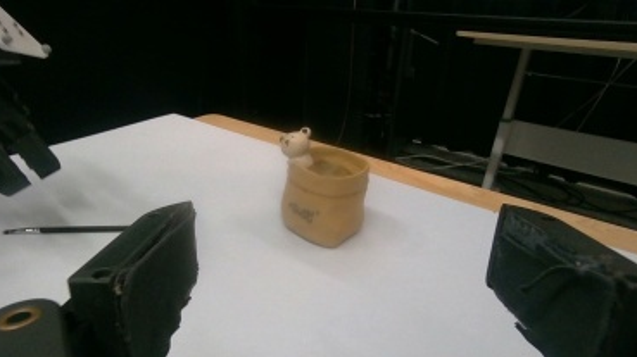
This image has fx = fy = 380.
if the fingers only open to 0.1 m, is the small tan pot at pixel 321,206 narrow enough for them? Yep
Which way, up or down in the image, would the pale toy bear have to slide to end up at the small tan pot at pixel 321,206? Down
